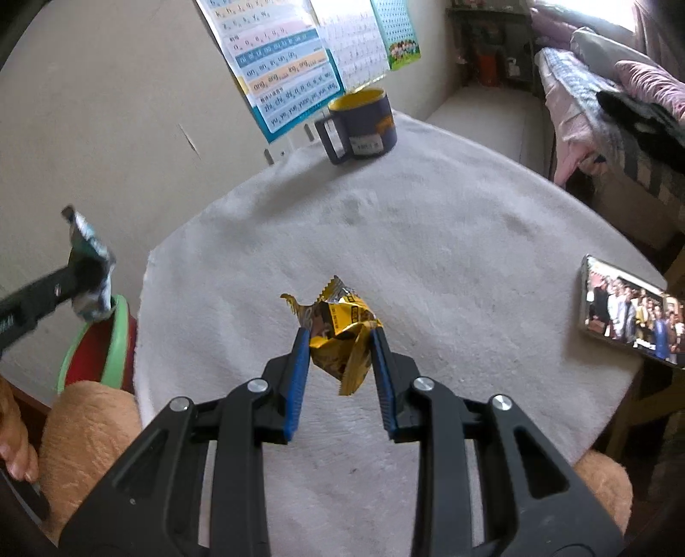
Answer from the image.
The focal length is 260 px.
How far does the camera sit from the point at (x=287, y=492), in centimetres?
I'd estimate 13.0 centimetres.

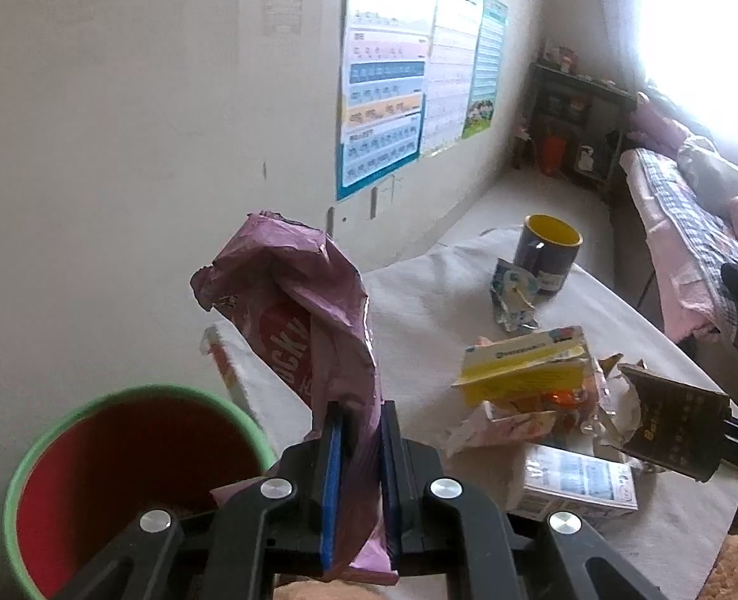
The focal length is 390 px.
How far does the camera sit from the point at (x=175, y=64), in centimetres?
I'd estimate 34.9 centimetres.

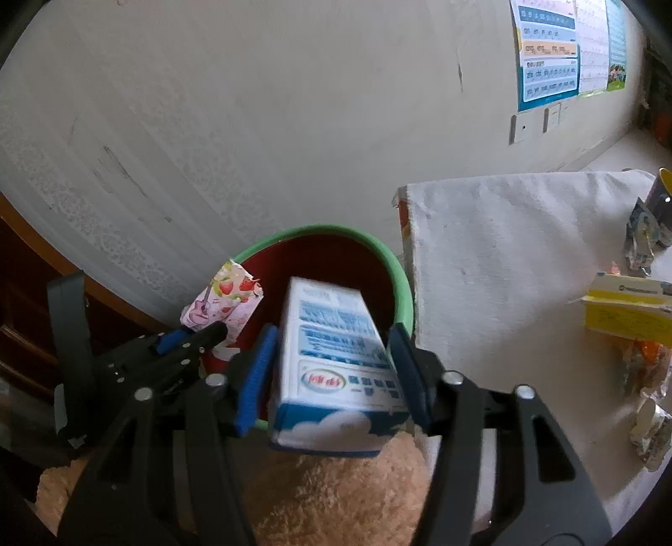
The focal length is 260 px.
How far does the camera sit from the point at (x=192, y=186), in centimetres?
I'd estimate 35.9 centimetres.

